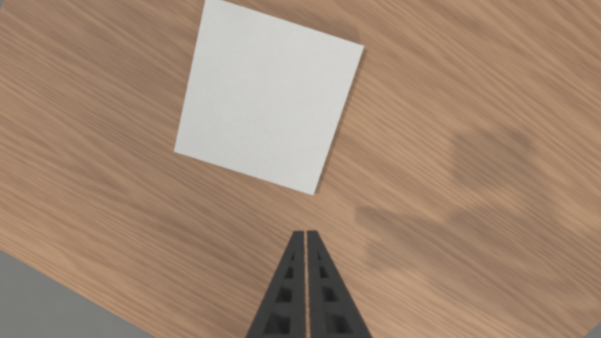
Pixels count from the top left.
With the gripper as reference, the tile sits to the left.
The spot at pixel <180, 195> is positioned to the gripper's left.
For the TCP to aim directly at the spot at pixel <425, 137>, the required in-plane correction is 72 millimetres to the right and 36 millimetres up.
